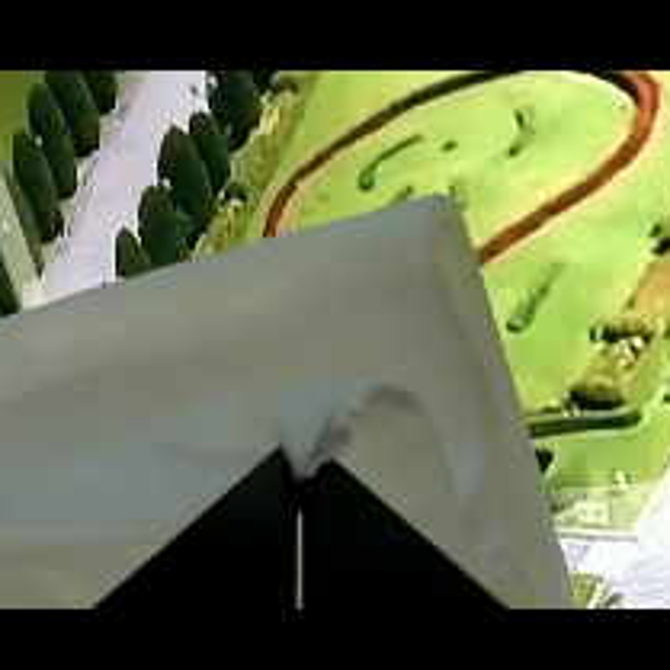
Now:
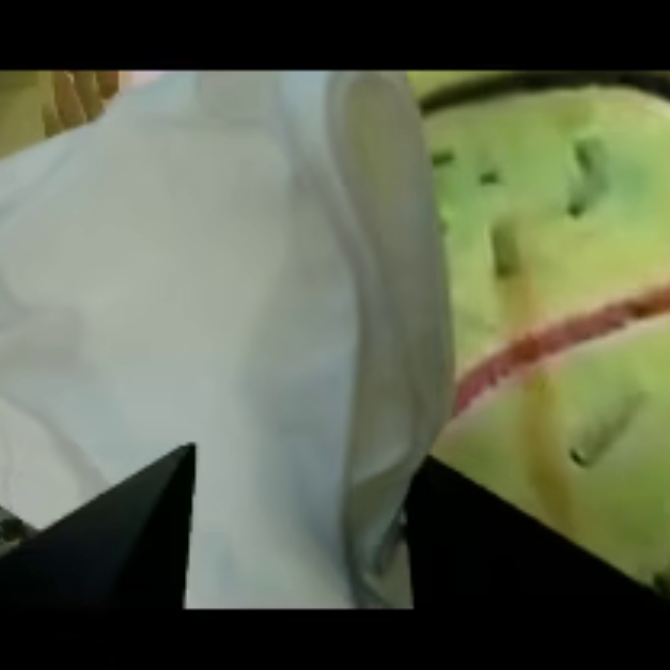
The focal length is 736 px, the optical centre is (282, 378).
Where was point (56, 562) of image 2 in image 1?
on the gripper
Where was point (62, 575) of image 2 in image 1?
on the gripper
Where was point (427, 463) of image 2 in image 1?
on the gripper
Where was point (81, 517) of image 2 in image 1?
on the gripper
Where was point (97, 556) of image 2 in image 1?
on the gripper
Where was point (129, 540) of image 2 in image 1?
on the gripper
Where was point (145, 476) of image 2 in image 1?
on the gripper
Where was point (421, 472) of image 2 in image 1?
on the gripper
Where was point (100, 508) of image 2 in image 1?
on the gripper
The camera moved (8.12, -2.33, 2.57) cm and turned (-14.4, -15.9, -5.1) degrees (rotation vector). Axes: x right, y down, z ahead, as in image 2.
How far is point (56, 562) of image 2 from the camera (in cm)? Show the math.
Same point in image 1: it moves with the camera, so can't triangulate
Depth ≈ 10.9 cm
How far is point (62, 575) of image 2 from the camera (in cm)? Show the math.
Same point in image 1: it moves with the camera, so can't triangulate
Depth ≈ 10.5 cm
